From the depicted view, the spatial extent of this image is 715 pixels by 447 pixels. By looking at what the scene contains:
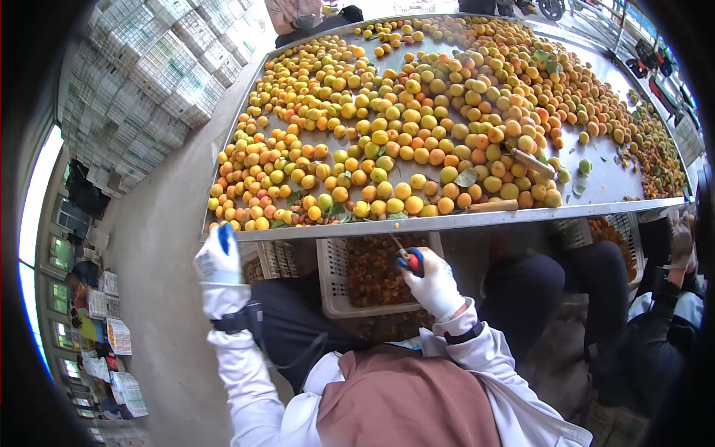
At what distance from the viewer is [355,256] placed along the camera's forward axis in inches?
33.87

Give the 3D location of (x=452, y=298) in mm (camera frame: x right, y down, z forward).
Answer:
(139, 121, 336)

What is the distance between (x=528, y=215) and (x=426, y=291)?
26.4cm

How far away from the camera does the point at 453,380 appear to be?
0.26 metres

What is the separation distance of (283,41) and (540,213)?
55.59 inches

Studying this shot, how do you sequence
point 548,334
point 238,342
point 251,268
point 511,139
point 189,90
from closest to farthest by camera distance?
point 238,342
point 511,139
point 548,334
point 251,268
point 189,90

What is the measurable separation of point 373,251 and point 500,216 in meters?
0.54

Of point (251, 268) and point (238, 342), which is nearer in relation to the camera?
point (238, 342)

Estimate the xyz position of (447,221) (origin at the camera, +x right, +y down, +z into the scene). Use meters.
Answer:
(0.158, -0.003, 0.427)

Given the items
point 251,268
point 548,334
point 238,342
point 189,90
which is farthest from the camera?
point 189,90

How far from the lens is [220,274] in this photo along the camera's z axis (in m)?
0.32

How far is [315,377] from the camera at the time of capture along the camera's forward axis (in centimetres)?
41.0

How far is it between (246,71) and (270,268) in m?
2.19

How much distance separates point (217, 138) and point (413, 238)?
1.16 metres

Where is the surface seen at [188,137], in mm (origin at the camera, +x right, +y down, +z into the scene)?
(-1727, -832, 1594)

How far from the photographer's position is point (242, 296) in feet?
1.20

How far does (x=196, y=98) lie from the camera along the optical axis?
136.0 cm

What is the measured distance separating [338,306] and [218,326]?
43.5 cm

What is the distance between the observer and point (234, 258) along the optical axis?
342 millimetres

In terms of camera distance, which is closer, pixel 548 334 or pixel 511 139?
pixel 511 139

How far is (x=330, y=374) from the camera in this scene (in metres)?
0.41

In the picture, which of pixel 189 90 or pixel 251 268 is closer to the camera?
pixel 251 268

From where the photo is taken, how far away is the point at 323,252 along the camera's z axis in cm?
68.2
